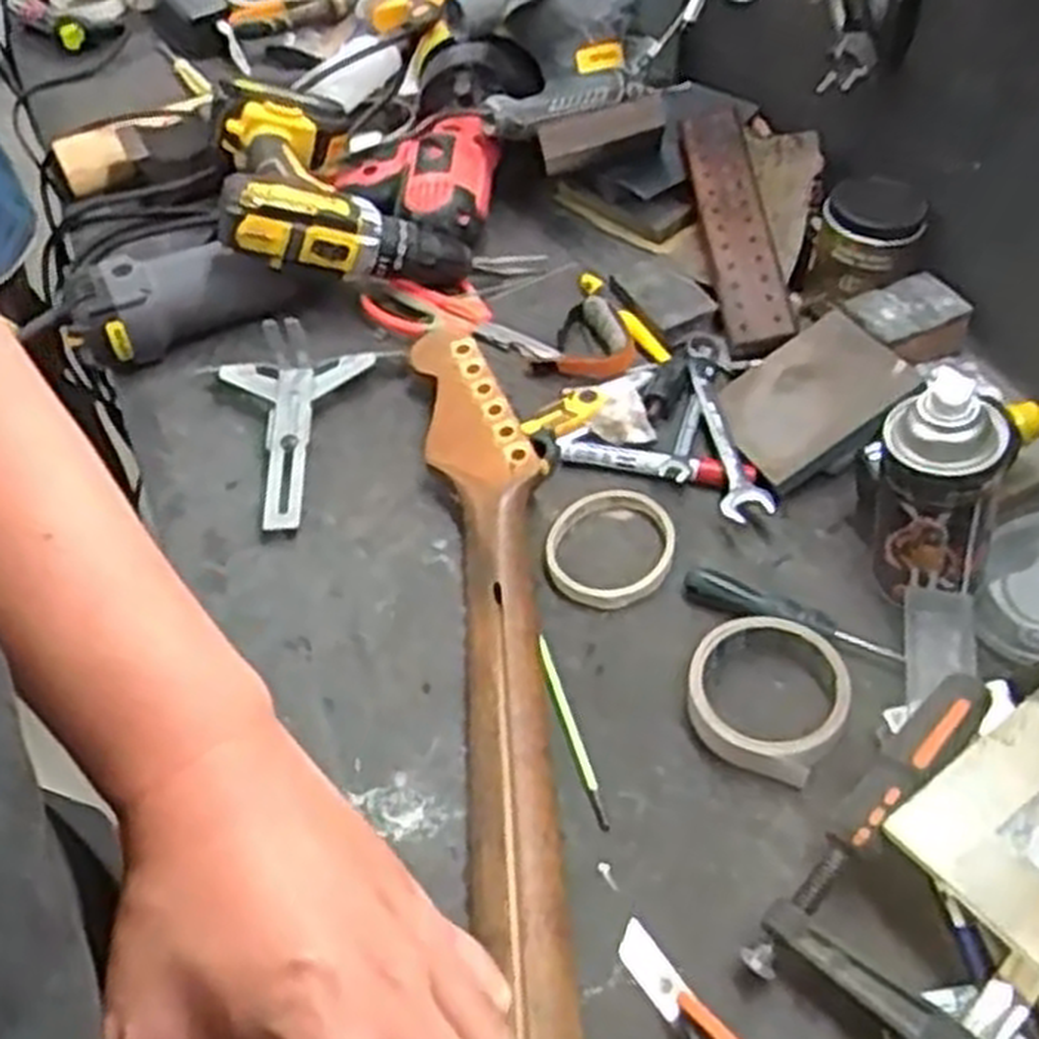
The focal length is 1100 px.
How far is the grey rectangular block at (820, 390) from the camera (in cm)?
74.4
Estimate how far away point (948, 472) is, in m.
0.59
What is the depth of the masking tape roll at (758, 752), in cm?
62.9
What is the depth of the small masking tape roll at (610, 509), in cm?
70.9
